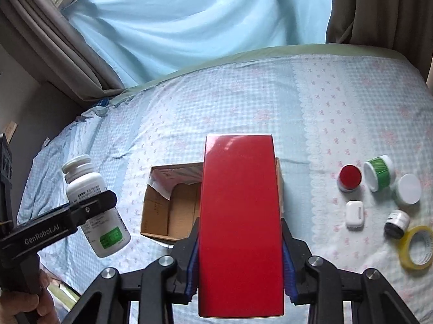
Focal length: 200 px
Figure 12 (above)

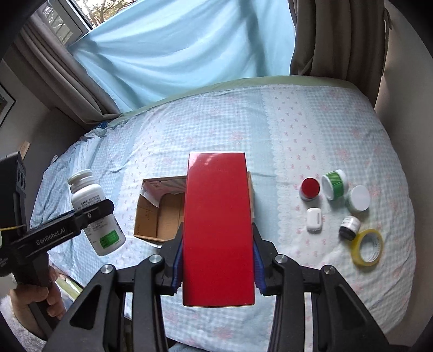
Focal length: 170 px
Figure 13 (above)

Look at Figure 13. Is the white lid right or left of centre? right
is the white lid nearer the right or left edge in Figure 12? right
